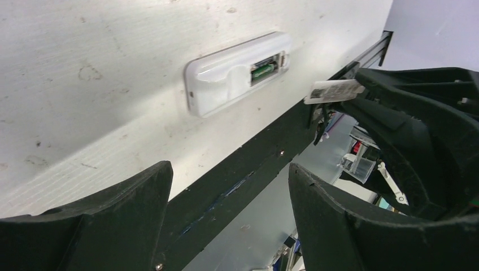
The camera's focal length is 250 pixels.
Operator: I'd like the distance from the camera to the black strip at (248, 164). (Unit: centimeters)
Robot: About 34.3 cm.
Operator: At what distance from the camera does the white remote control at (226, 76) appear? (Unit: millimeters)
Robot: About 202 mm.
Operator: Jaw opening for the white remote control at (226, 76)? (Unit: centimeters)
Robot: About 4.4 cm.
